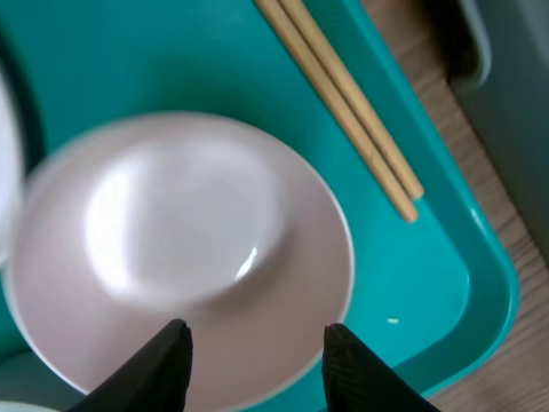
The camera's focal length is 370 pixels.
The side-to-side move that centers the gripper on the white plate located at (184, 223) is 1.3 inches to the left.
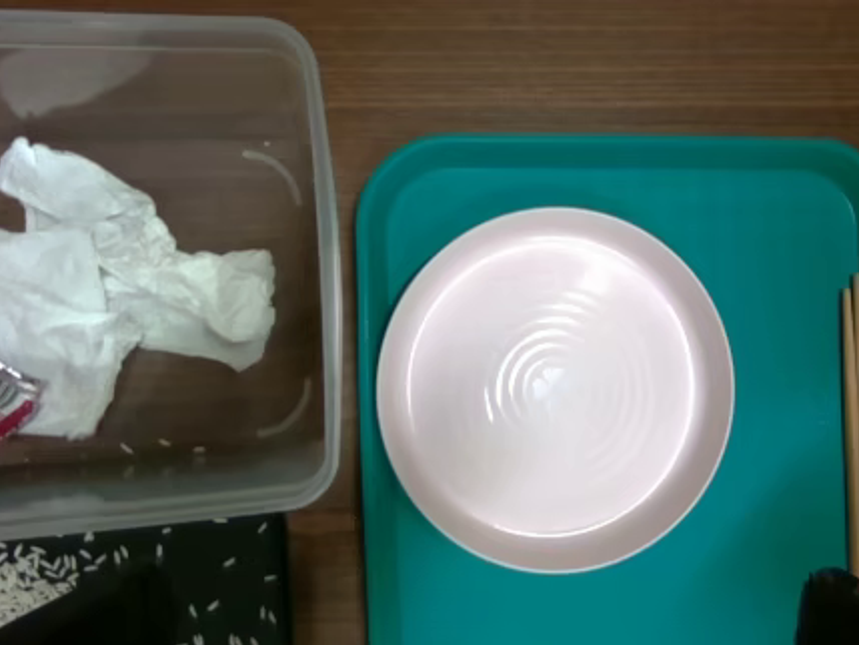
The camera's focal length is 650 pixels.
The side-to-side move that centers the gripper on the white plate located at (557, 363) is 1.4 inches to the right.
